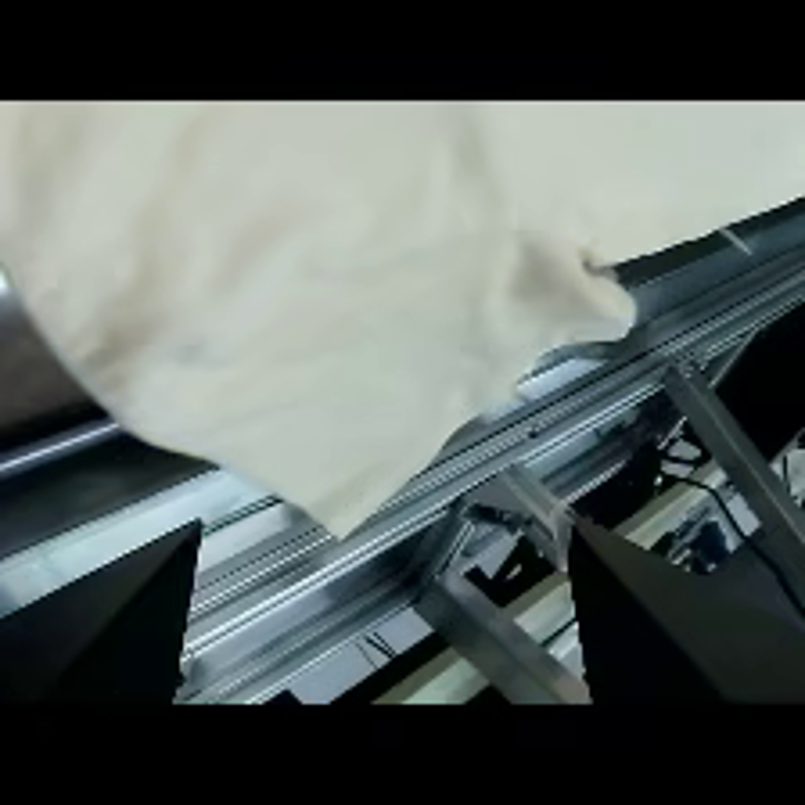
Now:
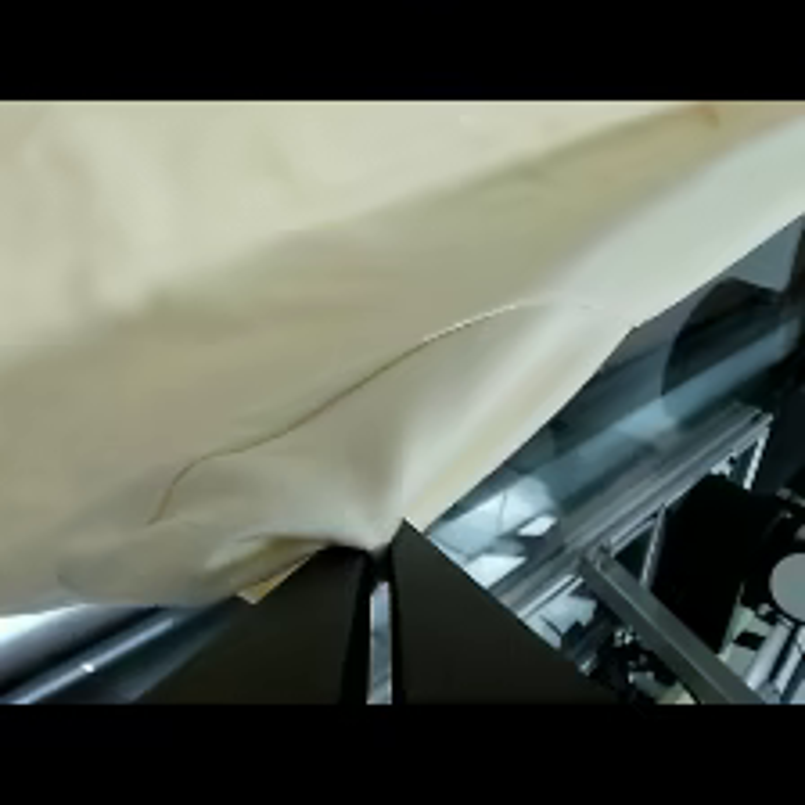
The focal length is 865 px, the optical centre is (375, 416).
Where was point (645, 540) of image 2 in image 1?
[725, 356]
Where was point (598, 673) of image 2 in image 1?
[625, 475]
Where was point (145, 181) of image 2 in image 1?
out of view
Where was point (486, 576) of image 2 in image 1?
[577, 372]
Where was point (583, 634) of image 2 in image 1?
[628, 436]
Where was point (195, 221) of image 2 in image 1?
out of view
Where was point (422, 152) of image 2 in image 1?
out of view
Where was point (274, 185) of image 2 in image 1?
out of view
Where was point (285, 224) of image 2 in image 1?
out of view
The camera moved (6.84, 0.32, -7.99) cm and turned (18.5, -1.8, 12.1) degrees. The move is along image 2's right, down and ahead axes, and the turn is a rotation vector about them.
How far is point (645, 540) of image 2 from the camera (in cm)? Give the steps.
Match in image 1: (725, 356)
Lens distortion: small
Corrected for the turn = (725, 356) rotated by (-18.5, 1.8, -12.1) degrees = (772, 560)
Shift in x = 772 - 645 = 127 px
Pixels from centre = 772 - 375 = 397 px
Depth = (focal length * move right - pixels from centre * move ahead) / shift = (865 * 6.84 - 397 * (-7.99)) / 127 = (5916.6 - (-3172.03)) / 127 = 9088.63 / 127 = 71.6 cm
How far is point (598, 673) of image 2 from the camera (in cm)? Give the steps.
Match in image 1: (625, 475)
Lens distortion: small
Corrected for the turn = (625, 475) rotated by (-18.5, 1.8, -12.1) degrees = (711, 709)
Shift in x = 711 - 598 = 113 px
Pixels from centre = 711 - 375 = 336 px
Depth = (focal length * move right - pixels from centre * move ahead) / shift = (865 * 6.84 - 336 * (-7.99)) / 113 = (5916.6 - (-2684.64)) / 113 = 8601.24 / 113 = 76.1 cm
